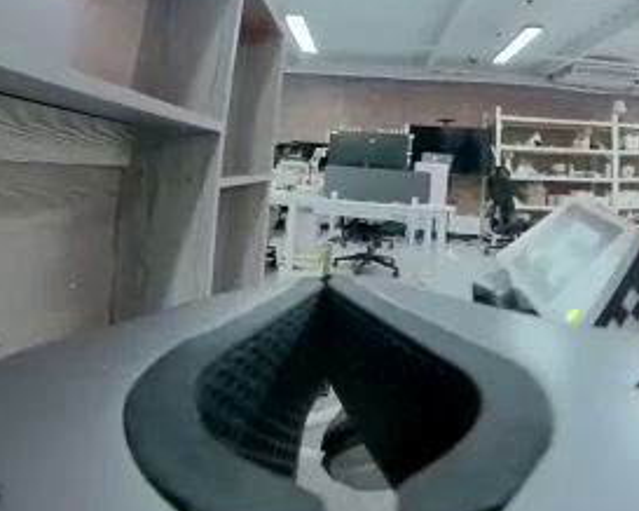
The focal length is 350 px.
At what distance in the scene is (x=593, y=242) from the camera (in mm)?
153

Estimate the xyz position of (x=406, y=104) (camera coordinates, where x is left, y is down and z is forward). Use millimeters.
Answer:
(-1214, -2009, 4434)

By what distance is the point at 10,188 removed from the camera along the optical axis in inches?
10.22

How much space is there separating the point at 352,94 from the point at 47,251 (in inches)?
187.09

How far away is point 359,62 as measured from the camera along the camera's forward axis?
4221 millimetres

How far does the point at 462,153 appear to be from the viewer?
4609 mm

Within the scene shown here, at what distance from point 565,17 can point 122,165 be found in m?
4.661

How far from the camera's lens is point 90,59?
30.1 centimetres

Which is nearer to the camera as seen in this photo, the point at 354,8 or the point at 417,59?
the point at 354,8

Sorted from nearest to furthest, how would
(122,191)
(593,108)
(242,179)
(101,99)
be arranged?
(101,99)
(122,191)
(242,179)
(593,108)

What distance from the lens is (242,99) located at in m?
0.606

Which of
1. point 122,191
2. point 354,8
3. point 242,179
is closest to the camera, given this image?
point 122,191

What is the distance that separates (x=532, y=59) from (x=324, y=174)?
3722mm

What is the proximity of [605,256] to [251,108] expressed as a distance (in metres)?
0.601

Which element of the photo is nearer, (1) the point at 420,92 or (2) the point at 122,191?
(2) the point at 122,191

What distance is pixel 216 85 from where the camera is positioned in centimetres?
36.3

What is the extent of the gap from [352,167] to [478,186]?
121.48 inches

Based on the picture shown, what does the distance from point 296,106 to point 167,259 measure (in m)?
4.649

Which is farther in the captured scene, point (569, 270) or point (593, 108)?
point (593, 108)

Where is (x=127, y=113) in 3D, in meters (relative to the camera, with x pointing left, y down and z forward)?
(0.167, -0.110, 0.263)

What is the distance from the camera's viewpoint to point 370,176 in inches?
102.91

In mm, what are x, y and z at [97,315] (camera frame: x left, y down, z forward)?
(274, 91, 426)

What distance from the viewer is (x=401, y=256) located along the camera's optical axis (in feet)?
13.123
